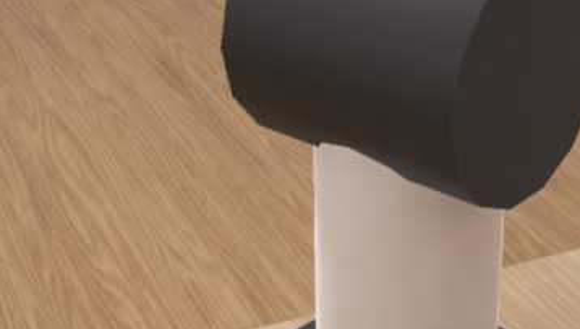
What's nearer the camera in this picture, pixel (x=462, y=141) or pixel (x=107, y=308)? Answer in a sentence.
Answer:
Pixel (x=462, y=141) is closest.
How far from pixel (x=457, y=258) is pixel (x=422, y=222)? Tell me briefly.
Answer:
Around 2.0 centimeters, point to point.
Give me the depth of pixel (x=187, y=274). Answer in a sentence.
Answer:
Its depth is about 196.7 centimeters.
What distance separates pixel (x=297, y=127) from the camera? Tell me briefly.
Answer:
42.0 centimeters.
Can you tell how far pixel (x=323, y=200) is from the camera? Tell me briefly.
Answer:
Looks like 42.9 centimeters.
Estimate the distance that separates pixel (x=462, y=141) and pixel (x=297, y=127). Tell me briefly.
Answer:
7.1 centimeters
